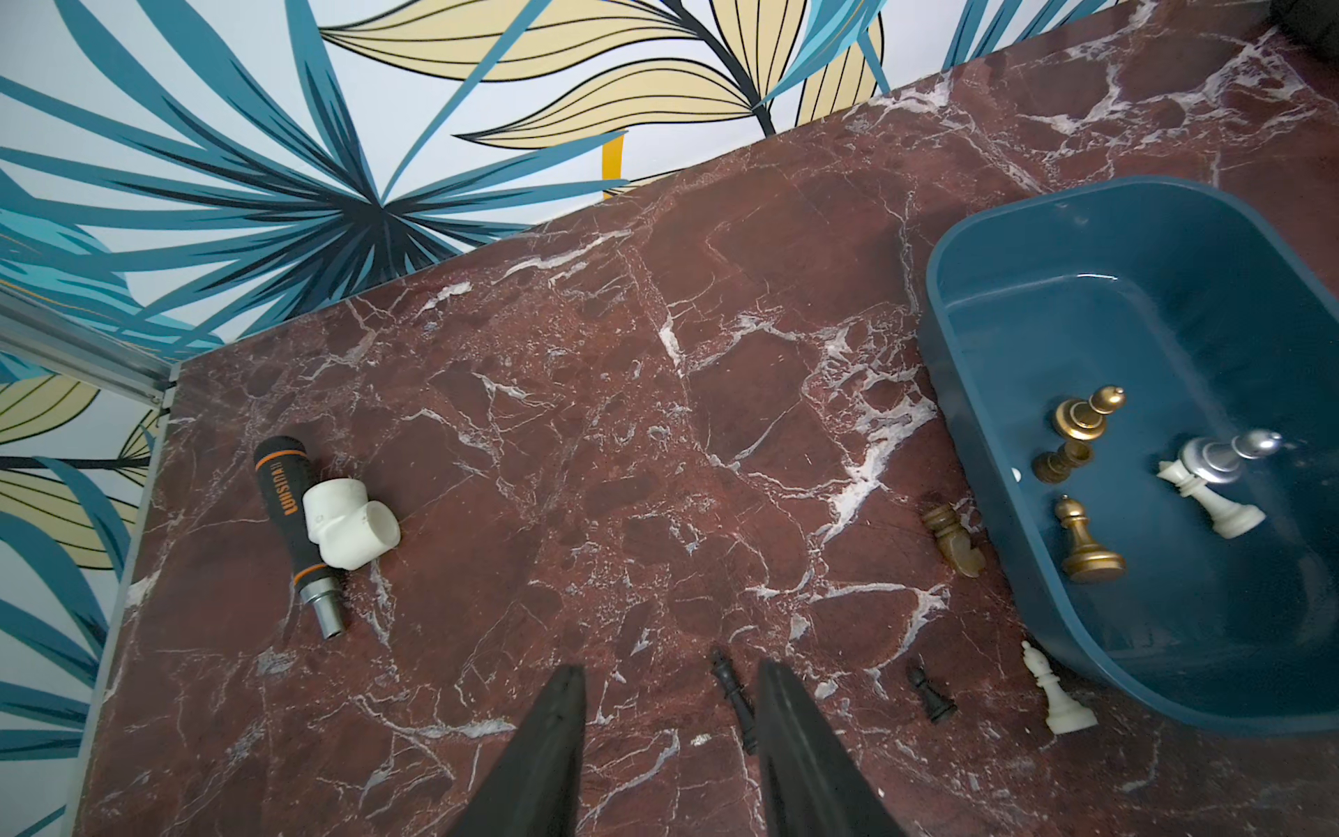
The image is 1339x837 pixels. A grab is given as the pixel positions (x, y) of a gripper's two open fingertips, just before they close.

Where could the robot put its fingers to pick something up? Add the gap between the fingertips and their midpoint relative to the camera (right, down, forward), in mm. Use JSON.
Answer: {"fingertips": [[709, 713], [763, 684]], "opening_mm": 33, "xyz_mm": [38, 147, 260]}

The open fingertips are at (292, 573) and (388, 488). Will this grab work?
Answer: Yes

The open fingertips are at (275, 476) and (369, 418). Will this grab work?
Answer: No

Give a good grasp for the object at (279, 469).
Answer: [[367, 478], [368, 579]]

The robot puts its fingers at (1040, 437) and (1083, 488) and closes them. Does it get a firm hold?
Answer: Yes

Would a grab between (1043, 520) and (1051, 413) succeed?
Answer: Yes

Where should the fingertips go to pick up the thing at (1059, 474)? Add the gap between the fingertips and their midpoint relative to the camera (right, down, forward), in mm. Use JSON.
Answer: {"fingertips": [[1026, 437], [1080, 498]], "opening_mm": 40, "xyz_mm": [222, 28, 270]}

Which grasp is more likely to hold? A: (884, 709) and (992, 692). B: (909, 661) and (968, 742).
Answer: A

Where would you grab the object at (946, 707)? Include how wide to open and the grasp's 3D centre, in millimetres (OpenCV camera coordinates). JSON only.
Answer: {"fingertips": [[898, 714], [977, 690]], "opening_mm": 42, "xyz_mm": [140, 140, 243]}

